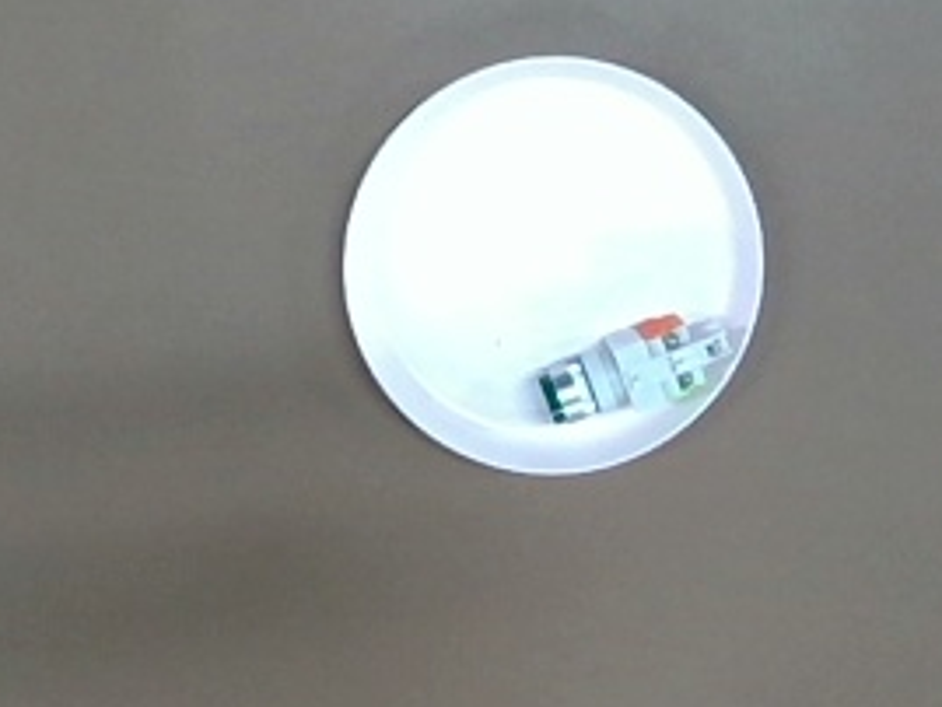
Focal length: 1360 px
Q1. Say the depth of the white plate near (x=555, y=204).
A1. Around 60.8 cm.

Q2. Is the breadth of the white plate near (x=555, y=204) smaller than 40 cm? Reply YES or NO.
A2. YES

